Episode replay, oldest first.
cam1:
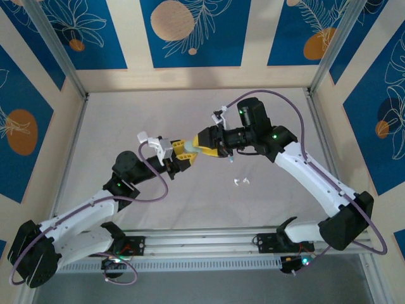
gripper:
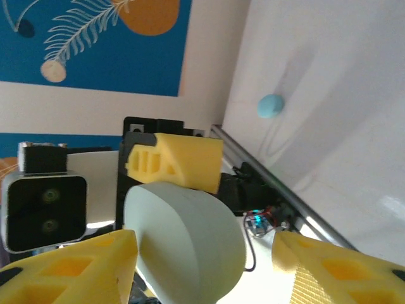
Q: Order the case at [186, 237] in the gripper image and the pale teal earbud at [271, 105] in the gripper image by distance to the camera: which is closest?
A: The case is closest.
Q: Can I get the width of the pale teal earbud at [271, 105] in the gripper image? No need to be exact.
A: It's about 0.05 m across.
